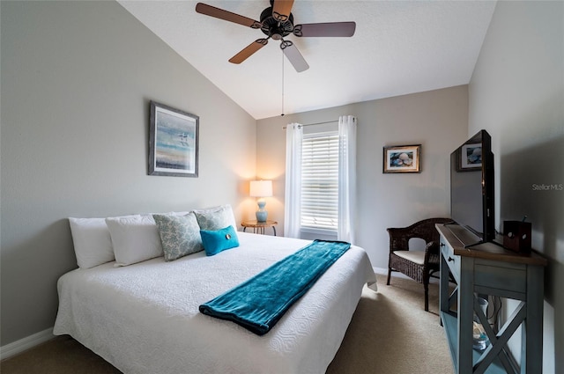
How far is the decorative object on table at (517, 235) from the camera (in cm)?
117.4
